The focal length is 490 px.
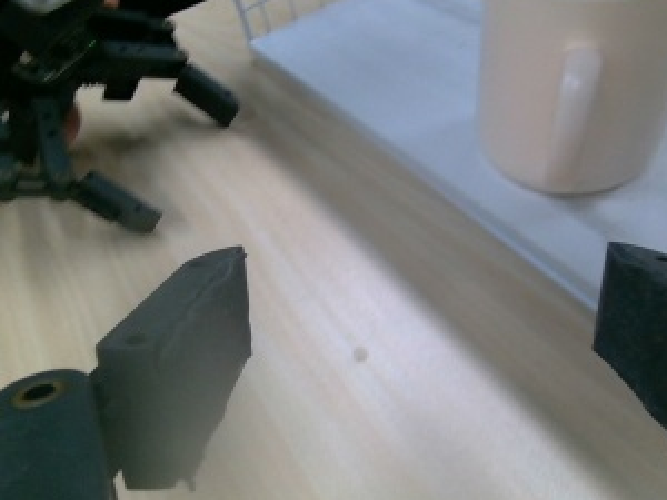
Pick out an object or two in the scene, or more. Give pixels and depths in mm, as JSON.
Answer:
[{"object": "mug", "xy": [579, 78], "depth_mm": 159}]

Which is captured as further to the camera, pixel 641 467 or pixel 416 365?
pixel 416 365

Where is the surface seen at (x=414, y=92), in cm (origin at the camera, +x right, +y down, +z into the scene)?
(5.0, -9.6, 28.9)

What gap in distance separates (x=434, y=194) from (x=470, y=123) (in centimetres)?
4.8

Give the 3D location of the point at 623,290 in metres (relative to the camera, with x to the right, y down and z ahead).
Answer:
(0.054, 0.007, 0.085)

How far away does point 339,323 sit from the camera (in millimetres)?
212

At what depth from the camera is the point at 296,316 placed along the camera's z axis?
0.219 m

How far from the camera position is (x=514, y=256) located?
0.215 metres

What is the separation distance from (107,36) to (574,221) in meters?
0.271

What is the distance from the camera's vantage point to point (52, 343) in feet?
0.779

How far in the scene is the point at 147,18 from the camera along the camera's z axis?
0.303m

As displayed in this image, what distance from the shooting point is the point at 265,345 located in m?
0.213

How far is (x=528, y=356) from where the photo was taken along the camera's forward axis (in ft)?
0.601

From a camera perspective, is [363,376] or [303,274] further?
[303,274]

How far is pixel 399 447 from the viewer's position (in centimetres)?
17.3

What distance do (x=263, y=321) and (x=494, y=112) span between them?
13.8 cm

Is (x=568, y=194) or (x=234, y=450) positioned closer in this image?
(x=234, y=450)

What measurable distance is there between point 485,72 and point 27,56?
21.9 centimetres
